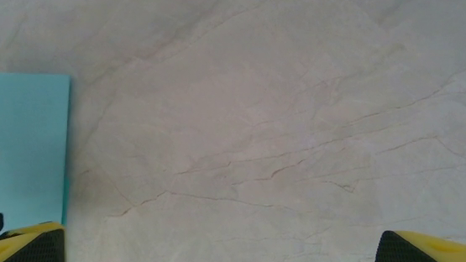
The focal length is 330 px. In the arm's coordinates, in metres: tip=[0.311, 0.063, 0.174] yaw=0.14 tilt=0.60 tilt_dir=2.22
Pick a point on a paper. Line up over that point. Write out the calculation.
Paper: at (25, 107)
Going straight down, the gripper lands at: (284, 183)
Error right in the image: about -0.259 m
Error up in the image: about 0.070 m
Image right, in the arm's axes = (cos(yaw), sin(yaw)) = (cos(0.14), sin(0.14)) = (0.990, 0.140)
Image up, in the arm's axes = (-sin(yaw), cos(yaw)) = (-0.140, 0.990)
Move = error right * image right + error up * image up = -0.259 * (0.990, 0.140) + 0.070 * (-0.140, 0.990) = (-0.266, 0.033) m
New position = tip + move = (0.311, 0.063) + (-0.266, 0.033) = (0.045, 0.096) m
Length of the move = sqrt((-0.266)^2 + 0.033^2) = 0.268 m
Lined up to begin with (within 0.02 m)? 0.268 >= 0.02, so no
